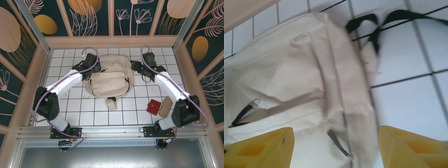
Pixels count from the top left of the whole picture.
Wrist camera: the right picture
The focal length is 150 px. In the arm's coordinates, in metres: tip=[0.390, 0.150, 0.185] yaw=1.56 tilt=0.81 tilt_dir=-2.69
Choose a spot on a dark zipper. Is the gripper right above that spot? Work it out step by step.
Dark zipper: at (241, 115)
Going straight down, the gripper lands at: (379, 122)
Offset right in the picture ≈ -0.251 m
Offset up in the picture ≈ 0.014 m
Picture right, in the arm's axes = (cos(yaw), sin(yaw)) = (cos(1.56), sin(1.56)) = (0.011, 1.000)
Picture up, in the arm's axes = (-sin(yaw), cos(yaw)) = (-1.000, 0.011)
Move = offset right × picture right + offset up × picture up = -0.251 × (0.011, 1.000) + 0.014 × (-1.000, 0.011) = (-0.017, -0.251) m
Goal = tip + move = (0.390, 0.150) + (-0.017, -0.251) = (0.373, -0.101) m
Distance to move = √((-0.017)² + (-0.251)²) = 0.252 m
Lined up (within 0.02 m)? 0.252 ≥ 0.02, so no
